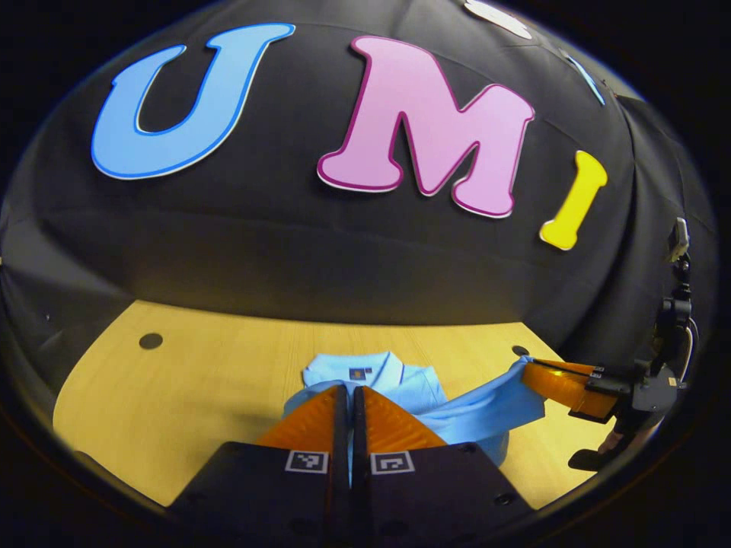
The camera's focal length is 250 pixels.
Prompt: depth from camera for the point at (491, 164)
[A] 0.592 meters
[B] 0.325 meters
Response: B

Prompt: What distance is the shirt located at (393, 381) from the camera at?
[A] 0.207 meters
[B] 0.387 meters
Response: B

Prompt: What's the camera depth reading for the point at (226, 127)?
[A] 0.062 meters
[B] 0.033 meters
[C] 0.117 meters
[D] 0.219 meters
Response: D

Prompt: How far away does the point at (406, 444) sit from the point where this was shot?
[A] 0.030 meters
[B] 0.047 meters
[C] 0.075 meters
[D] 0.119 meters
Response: C

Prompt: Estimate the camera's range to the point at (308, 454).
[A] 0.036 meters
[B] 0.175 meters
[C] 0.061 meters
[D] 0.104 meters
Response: C

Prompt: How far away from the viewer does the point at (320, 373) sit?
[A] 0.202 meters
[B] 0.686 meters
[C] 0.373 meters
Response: C

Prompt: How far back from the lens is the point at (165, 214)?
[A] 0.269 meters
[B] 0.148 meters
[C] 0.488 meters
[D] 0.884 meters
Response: A

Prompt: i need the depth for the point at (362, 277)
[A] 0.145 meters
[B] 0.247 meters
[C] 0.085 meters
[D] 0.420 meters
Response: D

